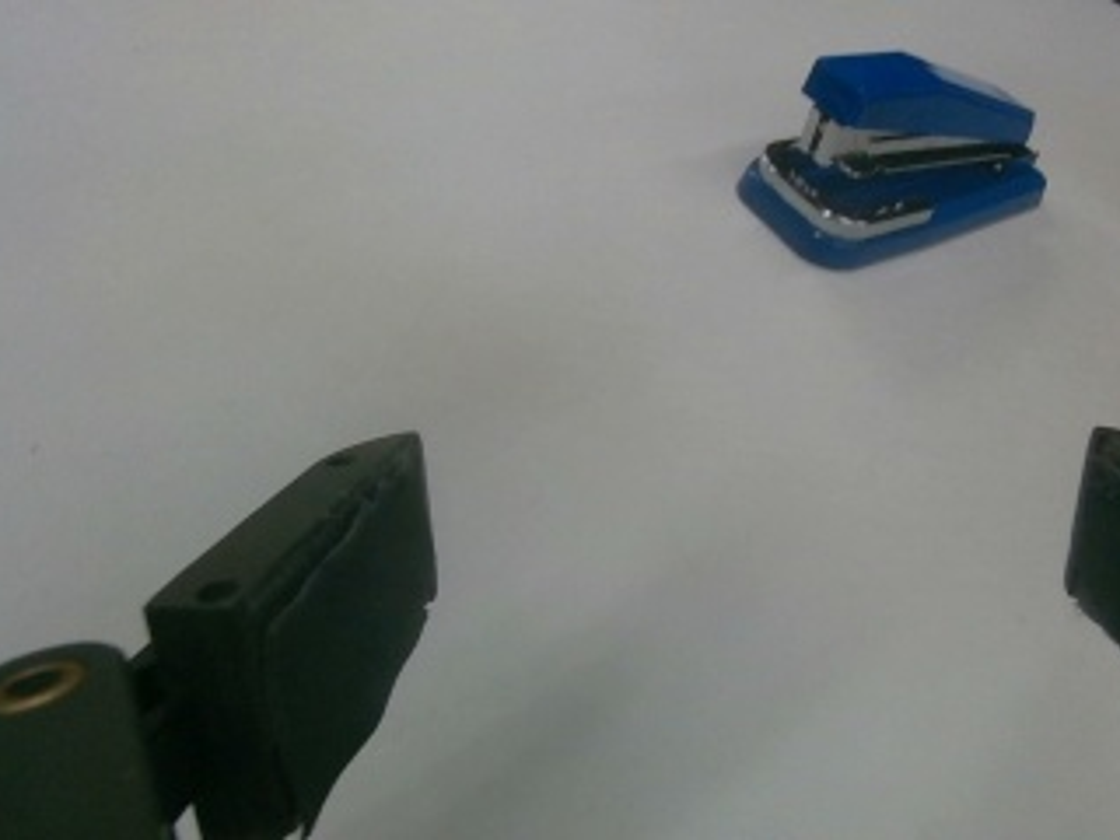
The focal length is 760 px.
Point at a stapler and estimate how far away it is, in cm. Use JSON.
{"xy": [904, 169], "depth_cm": 26.5}
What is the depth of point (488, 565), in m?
0.163
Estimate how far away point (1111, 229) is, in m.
0.320
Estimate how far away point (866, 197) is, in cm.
26.0
